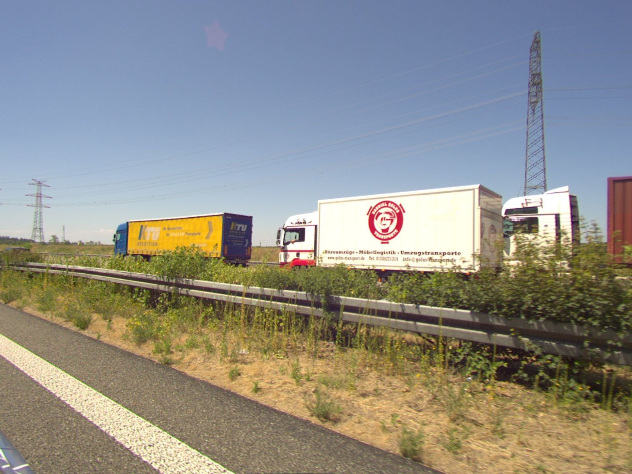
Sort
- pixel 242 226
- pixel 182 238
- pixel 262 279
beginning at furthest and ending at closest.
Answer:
pixel 182 238
pixel 242 226
pixel 262 279

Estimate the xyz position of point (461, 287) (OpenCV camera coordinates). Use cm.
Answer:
(158, 53, 435)

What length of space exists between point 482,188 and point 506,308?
879 centimetres

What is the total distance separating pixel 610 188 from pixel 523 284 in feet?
40.6

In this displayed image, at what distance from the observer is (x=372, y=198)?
1419 centimetres

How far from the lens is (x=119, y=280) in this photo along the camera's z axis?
9.24 m

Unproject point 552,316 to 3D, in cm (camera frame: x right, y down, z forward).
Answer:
(211, 69, 361)

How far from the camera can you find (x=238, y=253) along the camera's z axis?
24964mm

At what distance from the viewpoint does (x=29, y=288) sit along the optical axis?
11694 mm

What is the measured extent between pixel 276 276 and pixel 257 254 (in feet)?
65.9

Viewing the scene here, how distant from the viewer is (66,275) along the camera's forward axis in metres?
11.3

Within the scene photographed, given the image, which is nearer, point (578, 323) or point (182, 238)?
point (578, 323)

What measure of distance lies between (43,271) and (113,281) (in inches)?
220

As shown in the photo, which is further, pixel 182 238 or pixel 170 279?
pixel 182 238

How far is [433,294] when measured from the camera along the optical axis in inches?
179

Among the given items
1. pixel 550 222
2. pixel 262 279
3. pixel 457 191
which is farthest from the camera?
pixel 457 191

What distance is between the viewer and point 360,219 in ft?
48.6

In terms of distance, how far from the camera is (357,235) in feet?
48.7

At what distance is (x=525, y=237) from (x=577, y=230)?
470 millimetres

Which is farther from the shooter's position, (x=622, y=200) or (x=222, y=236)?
(x=222, y=236)

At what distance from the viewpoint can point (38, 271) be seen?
44.1 ft

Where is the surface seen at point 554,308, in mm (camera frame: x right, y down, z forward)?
(2131, 624, 3618)

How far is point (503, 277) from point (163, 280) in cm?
625
